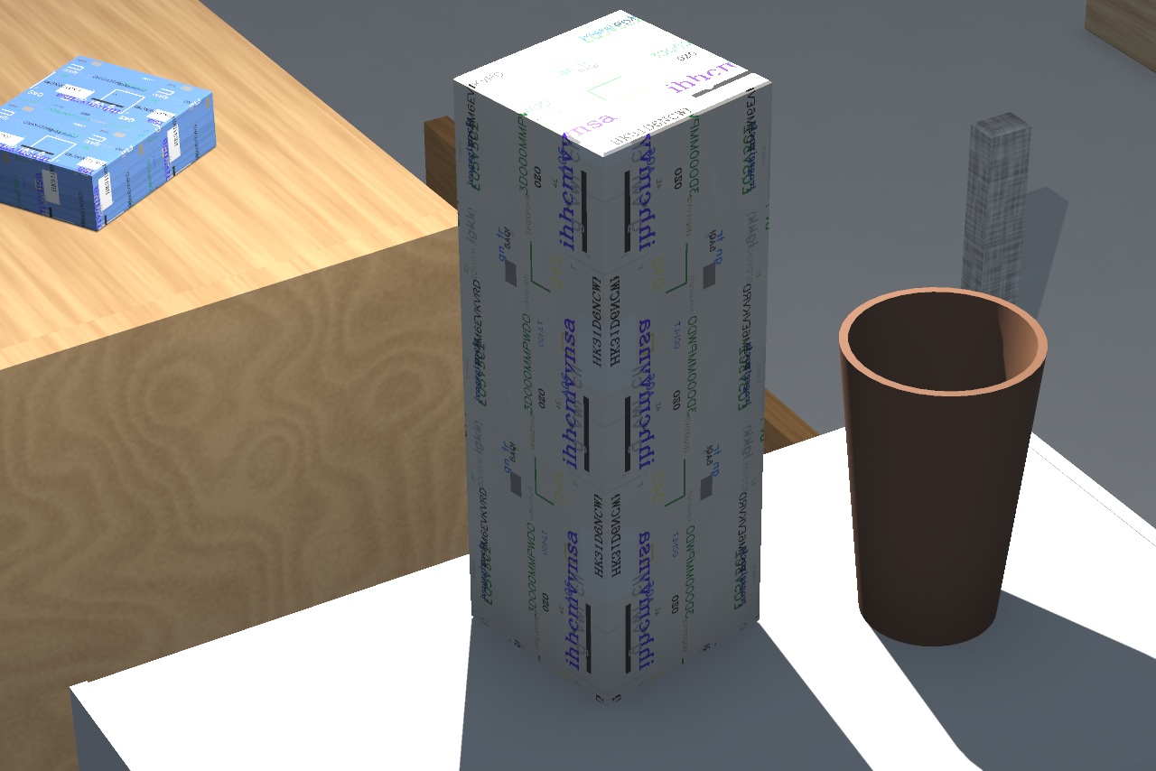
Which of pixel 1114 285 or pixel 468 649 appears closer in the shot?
pixel 468 649

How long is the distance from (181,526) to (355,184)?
0.174 metres

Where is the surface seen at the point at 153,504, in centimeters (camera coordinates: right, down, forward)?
(-18.5, 5.2, 143.1)

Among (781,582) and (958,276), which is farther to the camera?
(958,276)

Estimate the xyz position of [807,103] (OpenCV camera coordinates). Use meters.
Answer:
(0.299, -0.368, 4.283)

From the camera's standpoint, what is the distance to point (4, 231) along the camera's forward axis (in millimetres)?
1453

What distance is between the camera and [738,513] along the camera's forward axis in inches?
43.04

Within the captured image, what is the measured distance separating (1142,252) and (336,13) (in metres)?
1.212

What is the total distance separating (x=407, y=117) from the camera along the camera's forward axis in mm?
4260

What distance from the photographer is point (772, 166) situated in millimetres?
4140

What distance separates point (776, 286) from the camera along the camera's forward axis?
153.18 inches

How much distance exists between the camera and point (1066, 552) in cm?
116.0

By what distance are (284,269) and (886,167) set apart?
2.771 metres

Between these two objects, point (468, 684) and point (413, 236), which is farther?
point (413, 236)

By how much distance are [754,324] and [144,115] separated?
1.652ft

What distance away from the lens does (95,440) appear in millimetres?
1398

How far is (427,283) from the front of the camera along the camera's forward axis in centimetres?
145.8
